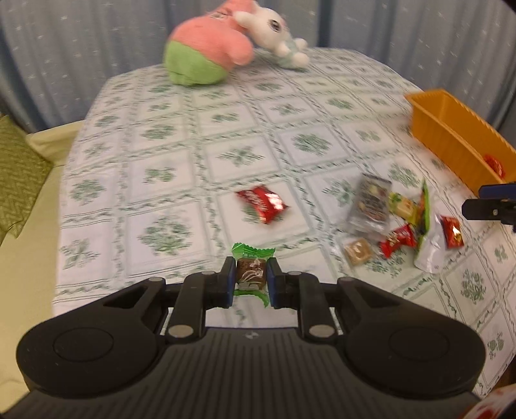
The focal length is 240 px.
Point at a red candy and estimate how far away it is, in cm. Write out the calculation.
Pixel: (263, 201)
Endpoints: (251, 188), (277, 216)
Size in pixels = √((277 − 251)² + (216 − 188)²) = 38 px
Physical size ≈ 3.9 cm
Depth = focal length × physical size ÷ size in pixels = 240 × 3.9 ÷ 38 = 24.6 cm
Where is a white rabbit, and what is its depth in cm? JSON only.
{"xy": [274, 29], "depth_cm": 38.4}
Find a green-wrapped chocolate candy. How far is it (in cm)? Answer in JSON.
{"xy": [252, 272], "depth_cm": 13.5}
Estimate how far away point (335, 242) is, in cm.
22.2
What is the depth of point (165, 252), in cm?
21.5
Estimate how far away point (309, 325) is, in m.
0.063
